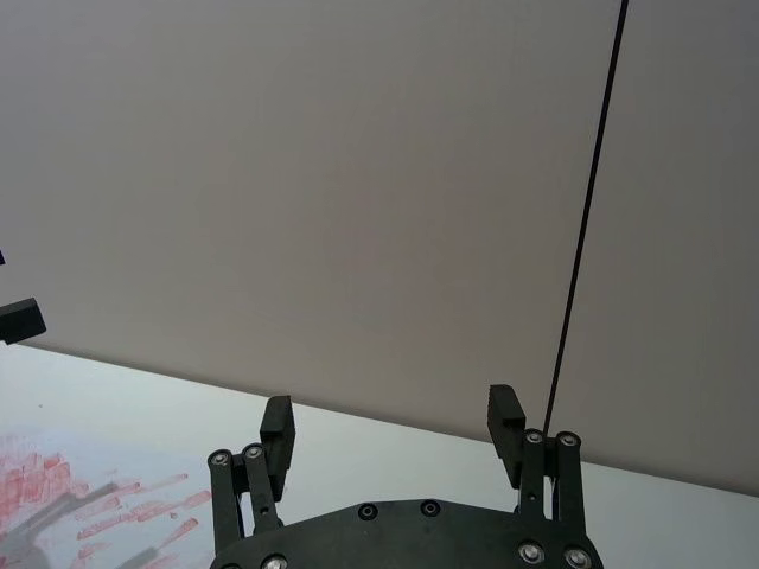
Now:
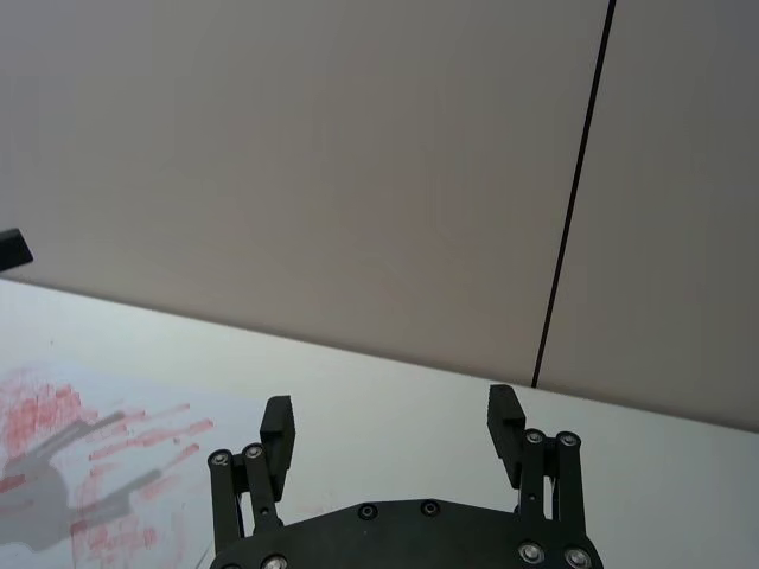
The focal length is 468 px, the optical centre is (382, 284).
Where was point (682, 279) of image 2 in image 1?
[684, 343]
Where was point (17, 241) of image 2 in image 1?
[33, 311]
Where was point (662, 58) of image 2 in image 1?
[655, 136]
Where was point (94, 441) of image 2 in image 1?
[84, 517]
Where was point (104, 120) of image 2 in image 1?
[112, 182]
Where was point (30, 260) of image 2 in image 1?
[43, 330]
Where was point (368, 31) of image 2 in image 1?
[377, 106]
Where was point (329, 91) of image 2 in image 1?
[337, 160]
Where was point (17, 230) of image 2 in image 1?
[33, 300]
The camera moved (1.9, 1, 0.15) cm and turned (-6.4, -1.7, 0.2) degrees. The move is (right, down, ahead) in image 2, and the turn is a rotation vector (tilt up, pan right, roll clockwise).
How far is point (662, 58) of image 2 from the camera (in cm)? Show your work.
Same point in image 1: (655, 136)
Lens distortion: small
Without the rotation = (655, 136) rotated by (6.4, 1.7, -0.2) degrees = (686, 72)
Shift in x = 686 − 662 = 24 px
Pixels from centre = 686 − 382 = 304 px
Depth = (focal length × move right − pixels from centre × move ahead) / shift = (468 × 1.9 − 304 × 0.15) / 24 = (889.2 − 45.6) / 24 = 843.6 / 24 = 35.1 cm
